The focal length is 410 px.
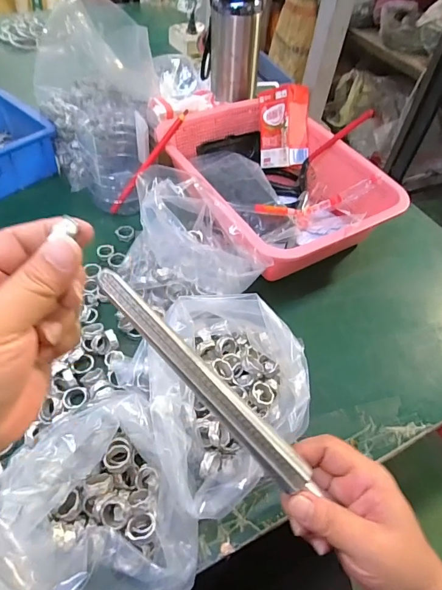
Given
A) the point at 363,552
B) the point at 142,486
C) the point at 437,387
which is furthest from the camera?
the point at 437,387

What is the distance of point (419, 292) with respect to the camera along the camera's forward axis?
1.674 ft

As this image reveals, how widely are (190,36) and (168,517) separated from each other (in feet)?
2.96

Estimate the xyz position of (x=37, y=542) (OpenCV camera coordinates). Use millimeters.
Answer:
(-133, 179, 296)

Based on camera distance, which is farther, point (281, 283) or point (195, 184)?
point (281, 283)

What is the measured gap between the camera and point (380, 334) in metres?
0.46

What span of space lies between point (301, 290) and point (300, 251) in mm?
73

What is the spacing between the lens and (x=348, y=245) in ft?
1.78

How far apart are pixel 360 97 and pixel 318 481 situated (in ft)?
6.46

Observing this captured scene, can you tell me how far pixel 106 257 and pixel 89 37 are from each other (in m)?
0.33

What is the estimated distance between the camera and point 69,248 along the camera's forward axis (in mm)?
189

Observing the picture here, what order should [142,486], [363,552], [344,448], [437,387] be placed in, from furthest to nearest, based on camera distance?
[437,387], [142,486], [344,448], [363,552]

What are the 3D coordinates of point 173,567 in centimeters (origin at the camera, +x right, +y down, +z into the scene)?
(-3.4, 19.1, 28.8)

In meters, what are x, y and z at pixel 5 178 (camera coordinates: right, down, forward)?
(-0.292, -0.158, 0.555)

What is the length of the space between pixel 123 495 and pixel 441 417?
0.31 meters

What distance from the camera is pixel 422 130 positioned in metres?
1.48

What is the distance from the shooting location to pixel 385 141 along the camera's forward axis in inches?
68.77

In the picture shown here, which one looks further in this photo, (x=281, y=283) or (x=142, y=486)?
(x=281, y=283)

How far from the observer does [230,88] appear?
2.092 ft

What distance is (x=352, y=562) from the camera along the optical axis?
0.25 m

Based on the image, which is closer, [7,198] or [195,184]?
[195,184]

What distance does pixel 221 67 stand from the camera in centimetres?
62.0

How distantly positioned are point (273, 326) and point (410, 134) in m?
1.55
